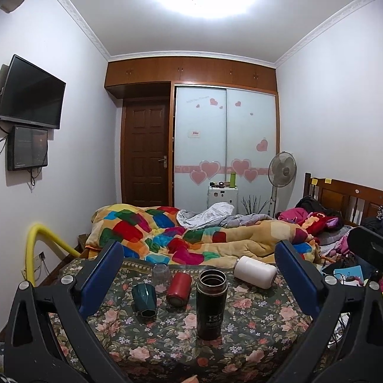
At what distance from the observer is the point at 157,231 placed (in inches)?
45.73

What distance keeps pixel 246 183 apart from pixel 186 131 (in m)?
1.091

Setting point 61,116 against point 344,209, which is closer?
point 344,209

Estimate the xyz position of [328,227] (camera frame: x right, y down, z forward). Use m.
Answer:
(0.995, 0.263, 1.023)

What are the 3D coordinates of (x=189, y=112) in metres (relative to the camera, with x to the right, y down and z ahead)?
(-0.037, -1.067, 2.281)

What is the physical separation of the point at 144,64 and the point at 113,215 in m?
2.202

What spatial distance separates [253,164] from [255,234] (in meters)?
1.674

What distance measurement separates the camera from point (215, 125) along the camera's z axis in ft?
7.618

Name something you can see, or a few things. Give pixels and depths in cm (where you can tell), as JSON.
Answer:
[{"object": "white bottle", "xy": [255, 272], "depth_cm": 51.3}, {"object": "floral tablecloth", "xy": [258, 318], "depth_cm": 39.0}, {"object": "clear glass", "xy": [159, 273]}, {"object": "colourful quilt", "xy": [169, 232], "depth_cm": 111.9}, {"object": "red cup", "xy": [178, 287], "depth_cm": 47.3}, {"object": "teal faceted cup", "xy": [145, 299], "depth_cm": 41.8}]

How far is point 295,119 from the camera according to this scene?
1.881m

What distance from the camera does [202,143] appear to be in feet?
7.760

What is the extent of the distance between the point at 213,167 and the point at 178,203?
0.678m

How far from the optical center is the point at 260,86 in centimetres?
219.1

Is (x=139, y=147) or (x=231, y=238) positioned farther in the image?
(x=139, y=147)

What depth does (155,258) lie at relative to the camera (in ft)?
2.750

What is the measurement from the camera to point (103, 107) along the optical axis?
87.07 inches

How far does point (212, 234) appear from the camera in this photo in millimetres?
1065

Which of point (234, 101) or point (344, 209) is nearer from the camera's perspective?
point (344, 209)
